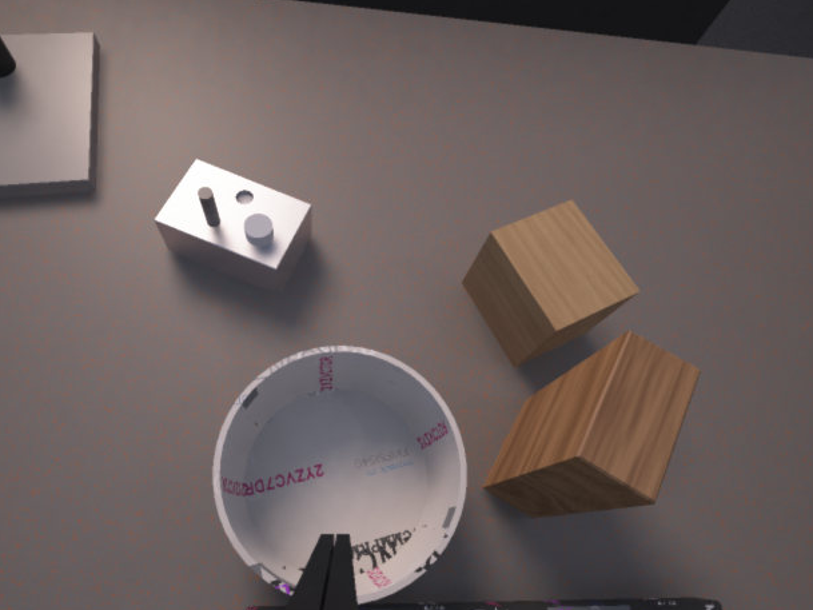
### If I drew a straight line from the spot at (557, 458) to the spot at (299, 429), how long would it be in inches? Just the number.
4.8

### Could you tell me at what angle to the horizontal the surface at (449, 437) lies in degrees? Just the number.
86

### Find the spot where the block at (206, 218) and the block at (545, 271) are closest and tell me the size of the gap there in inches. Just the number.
3.6

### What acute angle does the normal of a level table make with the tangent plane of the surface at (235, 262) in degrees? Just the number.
0

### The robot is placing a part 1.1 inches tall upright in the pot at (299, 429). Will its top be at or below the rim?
Yes

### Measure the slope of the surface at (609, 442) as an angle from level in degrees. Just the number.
0

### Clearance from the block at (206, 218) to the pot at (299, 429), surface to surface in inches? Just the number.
2.2

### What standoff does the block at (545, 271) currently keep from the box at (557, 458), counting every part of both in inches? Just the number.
0.7

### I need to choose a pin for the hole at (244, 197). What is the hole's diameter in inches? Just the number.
0.4

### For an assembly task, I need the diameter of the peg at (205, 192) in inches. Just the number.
0.3

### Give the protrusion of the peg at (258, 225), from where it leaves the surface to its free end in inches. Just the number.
0.3

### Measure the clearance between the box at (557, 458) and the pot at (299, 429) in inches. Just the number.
0.9

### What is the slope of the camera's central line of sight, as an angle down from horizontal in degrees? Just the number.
62

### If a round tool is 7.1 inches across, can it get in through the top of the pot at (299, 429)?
No

